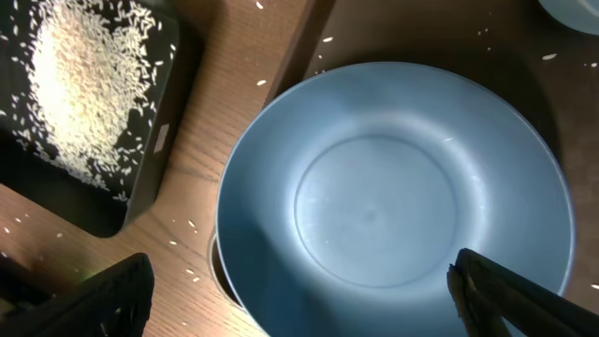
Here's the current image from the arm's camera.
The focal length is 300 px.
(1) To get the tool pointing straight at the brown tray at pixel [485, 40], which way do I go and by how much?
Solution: 11.8 cm to the right, 6.5 cm up
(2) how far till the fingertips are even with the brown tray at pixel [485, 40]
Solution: 13.5 cm
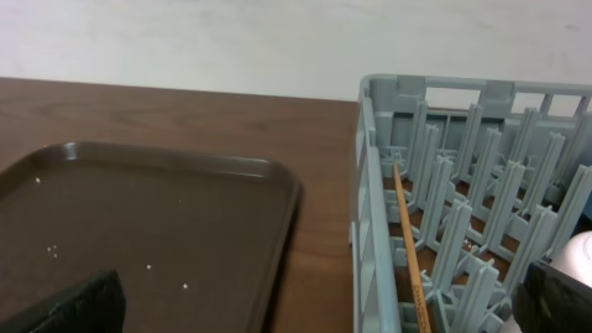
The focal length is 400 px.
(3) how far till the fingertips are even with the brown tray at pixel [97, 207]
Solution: 25.1 cm
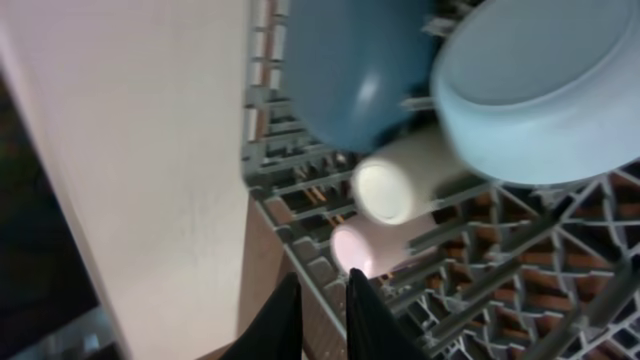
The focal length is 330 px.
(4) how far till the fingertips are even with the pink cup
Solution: 16.8 cm
